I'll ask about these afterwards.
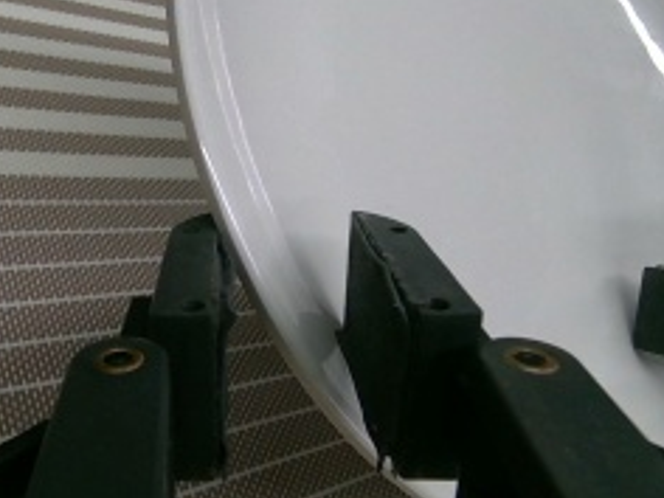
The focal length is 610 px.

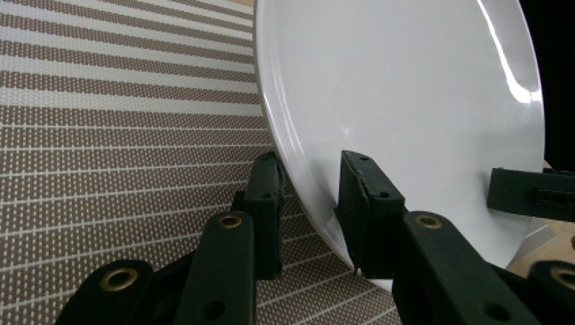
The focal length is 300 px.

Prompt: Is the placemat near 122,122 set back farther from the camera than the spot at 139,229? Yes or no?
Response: Yes.

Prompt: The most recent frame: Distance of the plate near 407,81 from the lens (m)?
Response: 0.162m.

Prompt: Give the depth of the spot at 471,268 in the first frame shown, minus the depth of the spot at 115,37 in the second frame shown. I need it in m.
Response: -0.031m.

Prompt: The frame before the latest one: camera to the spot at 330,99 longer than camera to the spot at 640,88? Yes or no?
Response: No.

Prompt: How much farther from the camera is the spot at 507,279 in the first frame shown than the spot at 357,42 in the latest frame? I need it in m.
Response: 0.025m.

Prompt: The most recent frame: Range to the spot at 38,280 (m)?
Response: 0.102m.

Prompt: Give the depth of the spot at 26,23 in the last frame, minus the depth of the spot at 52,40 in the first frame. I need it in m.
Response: -0.082m.

